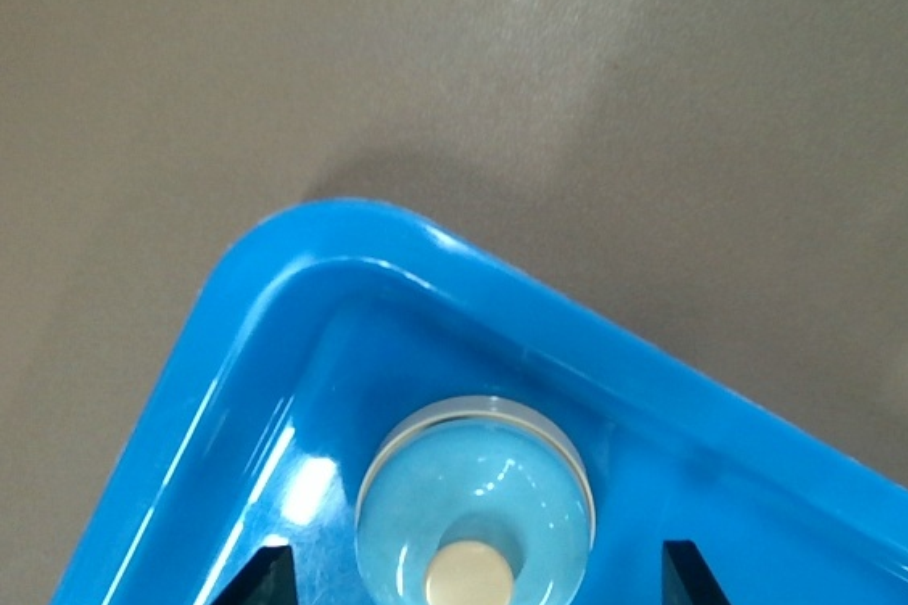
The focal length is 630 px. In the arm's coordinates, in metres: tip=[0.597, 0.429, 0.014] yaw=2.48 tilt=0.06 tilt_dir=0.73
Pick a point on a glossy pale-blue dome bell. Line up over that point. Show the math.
Glossy pale-blue dome bell: pixel (474, 522)
Where the gripper would land: (477, 554)
Offset right in the image ≈ 0.000 m
Offset up in the image ≈ 0.019 m
Image right, in the arm's axes = (cos(yaw), sin(yaw)) = (cos(2.48), sin(2.48)) = (-0.789, 0.614)
Image up, in the arm's axes = (-sin(yaw), cos(yaw)) = (-0.614, -0.789)
Move = offset right · image right + offset up · image up = 0.000 · (-0.789, 0.614) + 0.019 · (-0.614, -0.789) = (-0.012, -0.015) m
Target = tip + move = (0.597, 0.429) + (-0.012, -0.015) = (0.585, 0.414) m
Distance to move = √((-0.012)² + (-0.015)²) = 0.019 m
Lined up before moving (within 0.02 m)? 0.019 < 0.02, so yes
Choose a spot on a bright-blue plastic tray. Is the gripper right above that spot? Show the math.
Bright-blue plastic tray: pixel (193, 422)
Where the gripper would land: (477, 554)
Offset right in the image ≈ -0.061 m
Offset up in the image ≈ 0.044 m
Image right, in the arm's axes = (cos(yaw), sin(yaw)) = (cos(2.48), sin(2.48)) = (-0.789, 0.614)
Image up, in the arm's axes = (-sin(yaw), cos(yaw)) = (-0.614, -0.789)
Move = offset right · image right + offset up · image up = -0.061 · (-0.789, 0.614) + 0.044 · (-0.614, -0.789) = (0.021, -0.072) m
Target = tip + move = (0.597, 0.429) + (0.021, -0.072) = (0.618, 0.357) m
Distance to move = √(0.021² + (-0.072)²) = 0.075 m
Lined up (within 0.02 m)? 0.075 ≥ 0.02, so no
